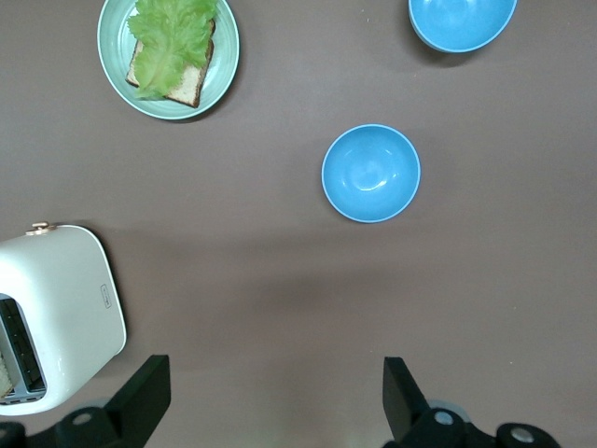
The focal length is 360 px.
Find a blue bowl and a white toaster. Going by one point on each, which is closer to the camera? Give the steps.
Blue bowl: pixel (371, 167), depth ≈ 53.2 cm
White toaster: pixel (62, 329), depth ≈ 45.7 cm
Compare the depths: 45.7 < 53.2
Answer: white toaster
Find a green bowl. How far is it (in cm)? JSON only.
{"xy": [117, 42], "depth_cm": 50.5}
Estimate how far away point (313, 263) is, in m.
0.57
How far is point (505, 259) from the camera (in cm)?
56.3
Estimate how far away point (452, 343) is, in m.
0.59
